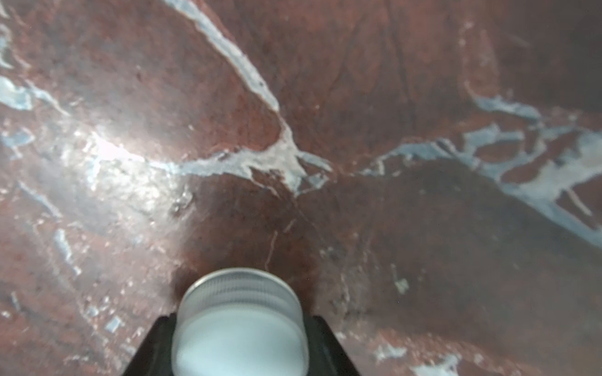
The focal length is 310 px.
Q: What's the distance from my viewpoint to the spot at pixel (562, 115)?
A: ~0.087 meters.
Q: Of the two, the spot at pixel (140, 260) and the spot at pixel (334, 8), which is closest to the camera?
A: The spot at pixel (334, 8).
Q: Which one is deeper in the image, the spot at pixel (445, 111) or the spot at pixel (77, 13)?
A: The spot at pixel (445, 111).
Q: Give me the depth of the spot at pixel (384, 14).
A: ~0.071 meters.
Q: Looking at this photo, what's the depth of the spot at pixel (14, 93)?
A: ~0.065 meters.
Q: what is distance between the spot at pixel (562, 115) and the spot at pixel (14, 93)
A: ~0.137 meters.
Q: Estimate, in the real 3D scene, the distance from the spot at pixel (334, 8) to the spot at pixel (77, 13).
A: ~0.060 meters.
